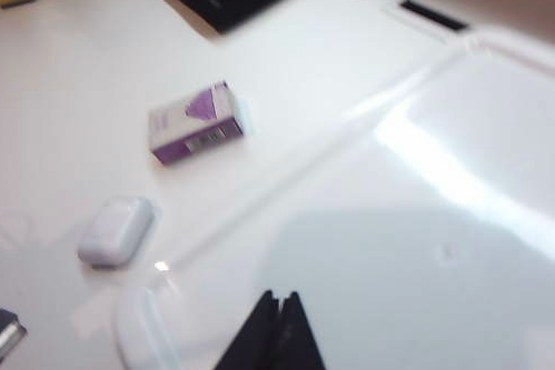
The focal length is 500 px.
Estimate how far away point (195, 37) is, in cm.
59.2
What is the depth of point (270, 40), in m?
0.540
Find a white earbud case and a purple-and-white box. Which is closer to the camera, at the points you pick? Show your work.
White earbud case: at (116, 231), depth ≈ 37.1 cm
Purple-and-white box: at (196, 125), depth ≈ 42.5 cm
Compare the depths: 37.1 < 42.5
Closer: white earbud case
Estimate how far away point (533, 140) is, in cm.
34.3
